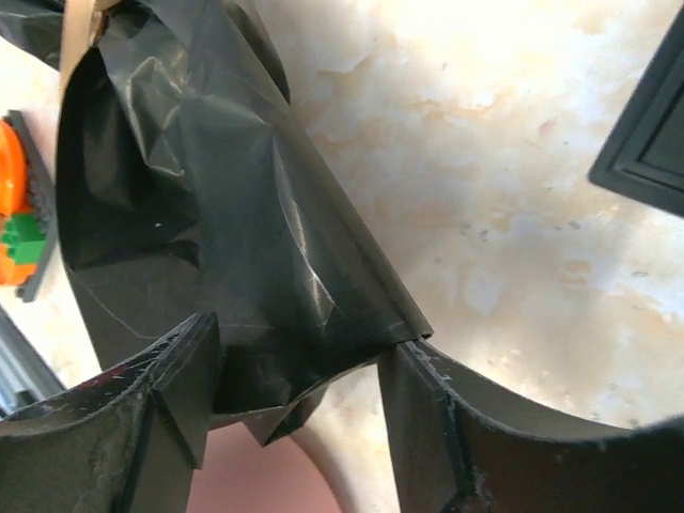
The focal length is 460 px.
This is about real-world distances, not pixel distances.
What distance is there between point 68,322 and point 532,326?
373 mm

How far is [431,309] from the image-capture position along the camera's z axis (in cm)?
18.0

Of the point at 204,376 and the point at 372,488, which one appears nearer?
the point at 204,376

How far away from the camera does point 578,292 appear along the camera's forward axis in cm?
15.0

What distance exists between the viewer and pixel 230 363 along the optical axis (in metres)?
0.139

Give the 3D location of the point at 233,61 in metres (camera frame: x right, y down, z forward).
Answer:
(-0.034, -0.061, 0.141)

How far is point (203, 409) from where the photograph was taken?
0.123m

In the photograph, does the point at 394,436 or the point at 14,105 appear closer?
the point at 394,436

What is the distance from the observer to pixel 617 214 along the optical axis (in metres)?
0.141

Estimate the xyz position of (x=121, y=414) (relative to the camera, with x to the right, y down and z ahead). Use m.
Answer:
(-0.035, 0.025, 0.070)

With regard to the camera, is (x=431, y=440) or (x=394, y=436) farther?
(x=394, y=436)

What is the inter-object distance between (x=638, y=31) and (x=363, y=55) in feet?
0.301

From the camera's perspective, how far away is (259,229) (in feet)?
0.457

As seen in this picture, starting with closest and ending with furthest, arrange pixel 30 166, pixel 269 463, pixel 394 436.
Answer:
1. pixel 394 436
2. pixel 269 463
3. pixel 30 166

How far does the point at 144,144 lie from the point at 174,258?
4.8cm

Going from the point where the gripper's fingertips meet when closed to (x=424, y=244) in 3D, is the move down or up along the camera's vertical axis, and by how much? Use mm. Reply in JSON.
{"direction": "up", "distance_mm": 26}

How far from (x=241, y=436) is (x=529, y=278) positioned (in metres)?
0.141

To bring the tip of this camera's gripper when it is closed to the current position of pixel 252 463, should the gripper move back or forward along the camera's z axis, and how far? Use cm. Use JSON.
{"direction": "forward", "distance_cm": 4.8}

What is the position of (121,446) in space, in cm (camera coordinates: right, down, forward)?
(-3.4, 2.9, 6.8)

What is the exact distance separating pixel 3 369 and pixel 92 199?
1.457 feet

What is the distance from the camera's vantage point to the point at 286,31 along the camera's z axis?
0.680ft

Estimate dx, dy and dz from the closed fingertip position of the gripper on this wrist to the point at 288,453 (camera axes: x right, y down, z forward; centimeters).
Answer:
(-0.9, 6.8, 5.9)

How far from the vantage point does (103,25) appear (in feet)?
0.606

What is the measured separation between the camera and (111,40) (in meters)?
0.181

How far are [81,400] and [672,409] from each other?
6.07 inches

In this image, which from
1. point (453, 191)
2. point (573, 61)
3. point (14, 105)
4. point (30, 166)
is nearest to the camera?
point (573, 61)

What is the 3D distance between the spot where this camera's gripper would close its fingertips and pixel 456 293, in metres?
0.063
